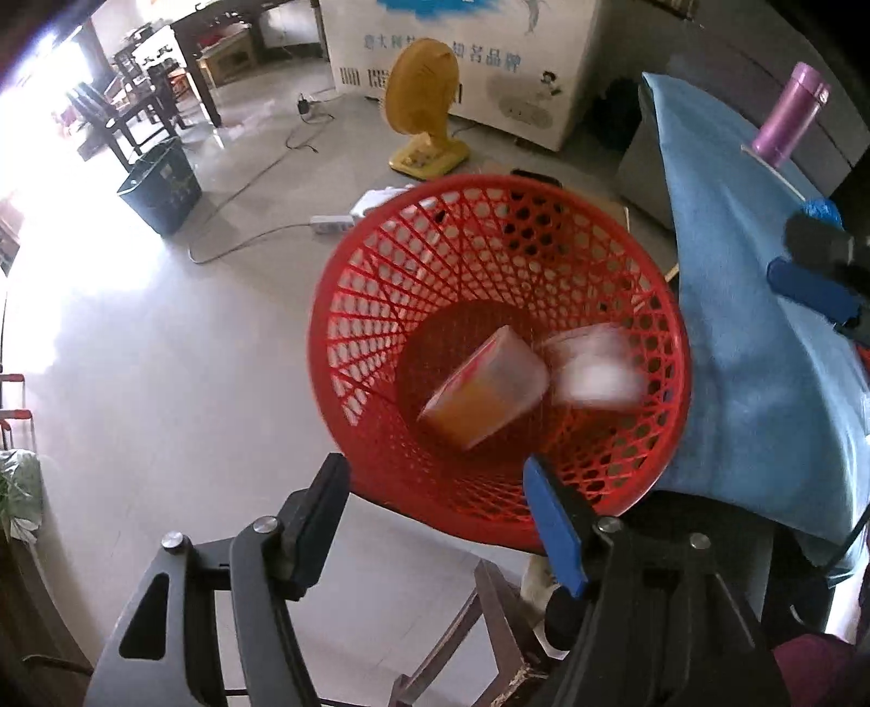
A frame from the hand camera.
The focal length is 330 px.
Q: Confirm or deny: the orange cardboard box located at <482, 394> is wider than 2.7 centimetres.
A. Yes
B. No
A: A. Yes
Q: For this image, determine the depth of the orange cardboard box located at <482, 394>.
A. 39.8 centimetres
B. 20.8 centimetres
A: B. 20.8 centimetres
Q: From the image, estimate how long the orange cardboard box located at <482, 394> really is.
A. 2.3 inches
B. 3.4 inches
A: B. 3.4 inches
